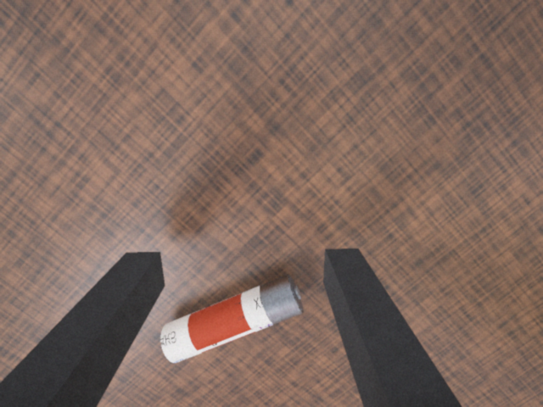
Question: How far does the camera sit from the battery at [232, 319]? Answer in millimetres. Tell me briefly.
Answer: Around 130 millimetres.

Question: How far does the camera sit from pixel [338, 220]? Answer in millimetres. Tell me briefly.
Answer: Around 136 millimetres.

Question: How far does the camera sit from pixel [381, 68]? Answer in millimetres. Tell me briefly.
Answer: Around 119 millimetres.

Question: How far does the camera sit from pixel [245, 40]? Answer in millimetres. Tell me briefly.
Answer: Around 115 millimetres.

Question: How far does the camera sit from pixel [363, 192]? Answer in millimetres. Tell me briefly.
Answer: Around 133 millimetres.

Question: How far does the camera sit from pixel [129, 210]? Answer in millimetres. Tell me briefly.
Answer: Around 133 millimetres.

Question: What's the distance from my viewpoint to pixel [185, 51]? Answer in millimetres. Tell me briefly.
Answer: That's 116 millimetres.

